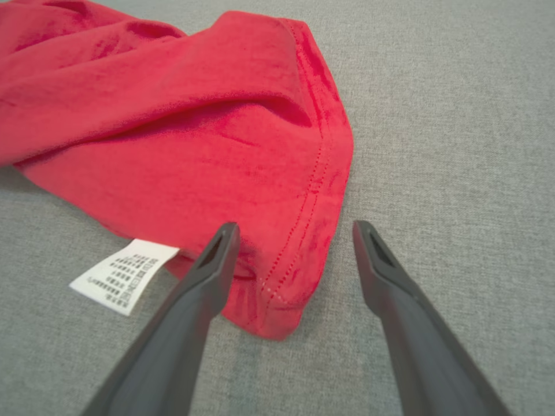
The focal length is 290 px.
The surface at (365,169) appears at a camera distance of 16 cm.
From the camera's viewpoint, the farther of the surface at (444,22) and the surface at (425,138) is the surface at (444,22).
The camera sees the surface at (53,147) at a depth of 15 cm.
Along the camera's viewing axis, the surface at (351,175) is 16 cm out.
